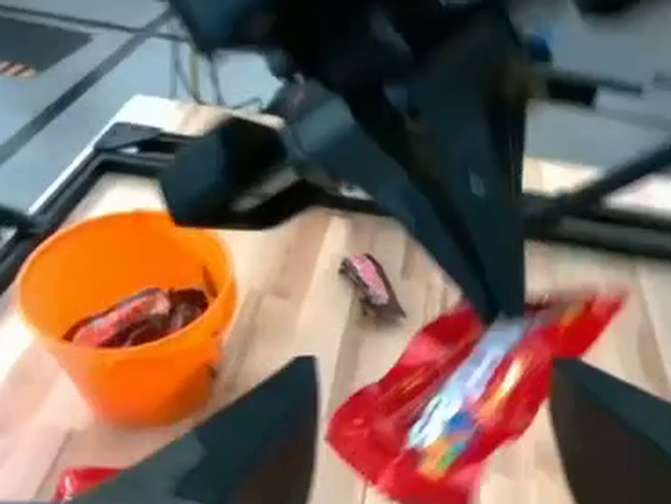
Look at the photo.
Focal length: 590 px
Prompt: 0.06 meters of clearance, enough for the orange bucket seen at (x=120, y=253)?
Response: No.

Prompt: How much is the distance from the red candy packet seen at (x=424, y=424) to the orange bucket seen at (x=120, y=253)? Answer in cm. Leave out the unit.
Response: 39.2

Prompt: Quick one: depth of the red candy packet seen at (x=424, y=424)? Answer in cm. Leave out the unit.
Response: 16.9

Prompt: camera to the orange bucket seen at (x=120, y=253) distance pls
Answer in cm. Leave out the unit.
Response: 48.2

